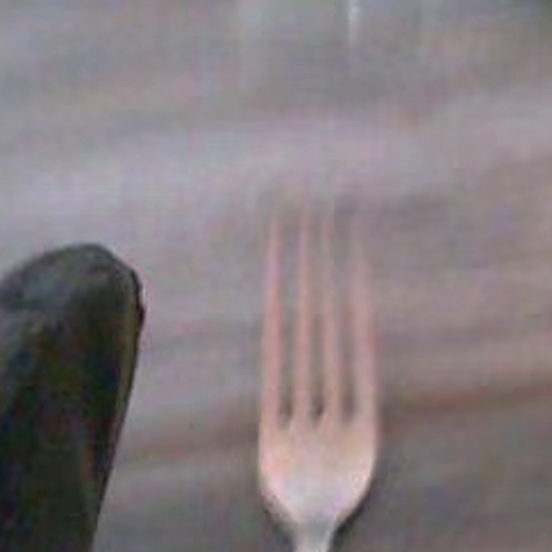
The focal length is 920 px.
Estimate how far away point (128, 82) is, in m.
0.327
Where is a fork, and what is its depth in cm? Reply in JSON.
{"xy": [321, 419], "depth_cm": 18.8}
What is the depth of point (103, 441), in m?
0.090
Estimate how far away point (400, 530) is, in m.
0.169
